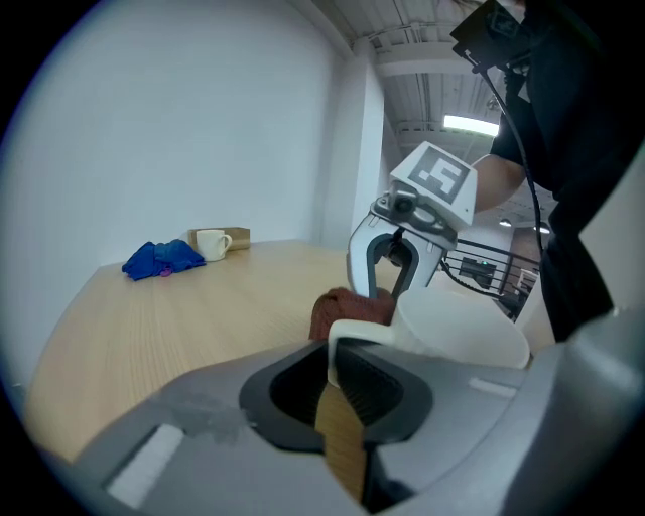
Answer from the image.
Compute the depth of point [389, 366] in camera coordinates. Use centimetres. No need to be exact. Roughly 6 cm.
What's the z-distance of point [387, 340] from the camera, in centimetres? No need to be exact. Roughly 9 cm.
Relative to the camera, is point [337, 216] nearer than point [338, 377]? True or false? False.
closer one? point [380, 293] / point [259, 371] Point [259, 371].
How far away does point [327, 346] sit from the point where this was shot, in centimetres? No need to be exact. Roughly 10 cm.
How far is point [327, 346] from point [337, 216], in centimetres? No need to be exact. Roughly 96 cm.
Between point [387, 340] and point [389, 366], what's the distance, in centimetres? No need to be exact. Roughly 3 cm.
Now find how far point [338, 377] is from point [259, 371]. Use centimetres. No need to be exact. Roughly 6 cm.
